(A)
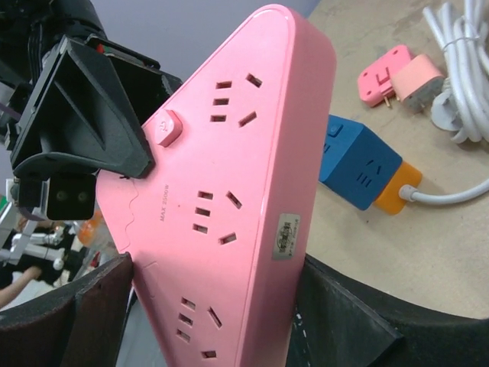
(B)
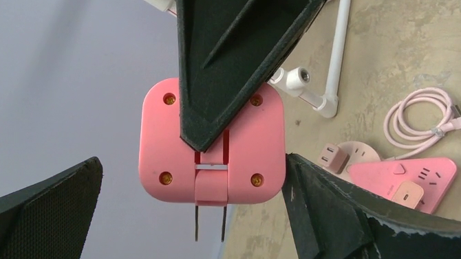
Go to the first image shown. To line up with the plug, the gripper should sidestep right.
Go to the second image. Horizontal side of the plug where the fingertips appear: left
